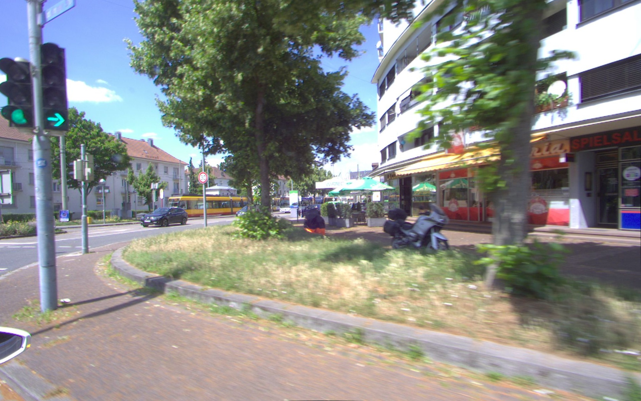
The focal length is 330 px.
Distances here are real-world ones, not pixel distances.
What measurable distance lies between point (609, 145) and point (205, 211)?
4736cm

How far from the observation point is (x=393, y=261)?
574 centimetres

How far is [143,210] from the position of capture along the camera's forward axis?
54285 millimetres

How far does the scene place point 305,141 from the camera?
11163mm

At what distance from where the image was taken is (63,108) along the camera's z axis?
437 cm

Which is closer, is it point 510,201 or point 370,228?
point 510,201

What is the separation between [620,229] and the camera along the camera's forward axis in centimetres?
1047

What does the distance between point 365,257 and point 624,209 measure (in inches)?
380

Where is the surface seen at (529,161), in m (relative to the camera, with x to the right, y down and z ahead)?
(2.28, -0.47, 3.58)

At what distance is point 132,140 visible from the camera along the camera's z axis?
62.5 meters

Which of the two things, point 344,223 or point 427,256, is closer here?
point 427,256

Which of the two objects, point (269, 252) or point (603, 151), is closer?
point (269, 252)

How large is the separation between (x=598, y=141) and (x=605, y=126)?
3.10 ft

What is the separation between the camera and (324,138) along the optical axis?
9765 mm

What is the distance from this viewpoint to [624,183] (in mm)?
10435

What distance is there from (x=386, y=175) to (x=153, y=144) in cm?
5692

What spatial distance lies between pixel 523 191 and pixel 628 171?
9967mm

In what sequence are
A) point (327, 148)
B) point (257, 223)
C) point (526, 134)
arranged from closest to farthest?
1. point (526, 134)
2. point (257, 223)
3. point (327, 148)

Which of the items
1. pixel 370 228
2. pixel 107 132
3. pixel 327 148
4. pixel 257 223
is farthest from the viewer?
pixel 107 132

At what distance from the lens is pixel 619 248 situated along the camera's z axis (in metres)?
9.17

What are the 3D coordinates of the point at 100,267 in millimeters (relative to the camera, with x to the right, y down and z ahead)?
(-4876, 1292, 7256)

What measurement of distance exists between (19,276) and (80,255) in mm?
3032

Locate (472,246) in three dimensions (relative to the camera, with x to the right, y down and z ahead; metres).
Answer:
(4.74, 1.19, 10.21)
